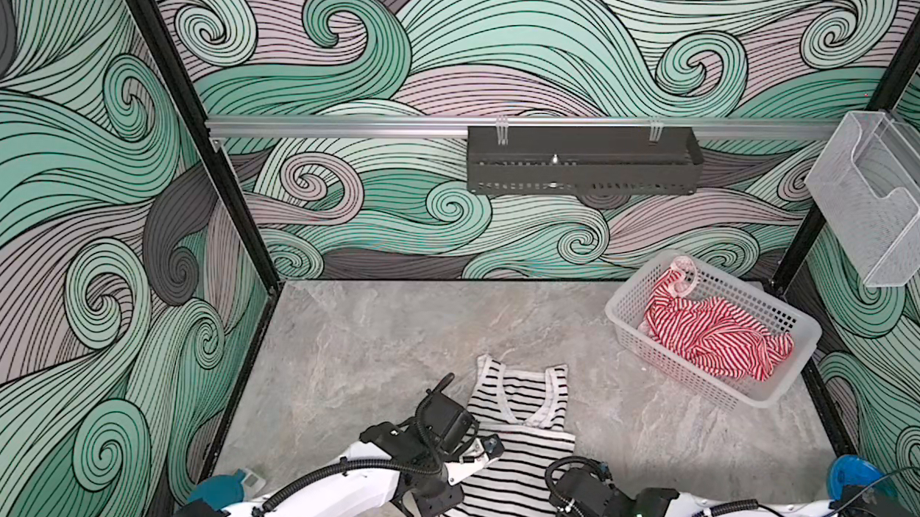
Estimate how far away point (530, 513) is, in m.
0.880
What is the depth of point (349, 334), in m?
1.142
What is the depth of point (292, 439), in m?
0.979
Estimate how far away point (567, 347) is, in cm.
112.0
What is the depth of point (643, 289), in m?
1.132
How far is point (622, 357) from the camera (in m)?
1.104
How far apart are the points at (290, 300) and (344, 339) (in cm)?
18.0
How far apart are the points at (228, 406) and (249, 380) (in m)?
0.074
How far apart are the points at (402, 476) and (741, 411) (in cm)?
68.7
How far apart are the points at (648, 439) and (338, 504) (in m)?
0.627
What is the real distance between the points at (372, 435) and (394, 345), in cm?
52.2
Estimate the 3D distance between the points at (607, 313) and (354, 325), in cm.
54.0
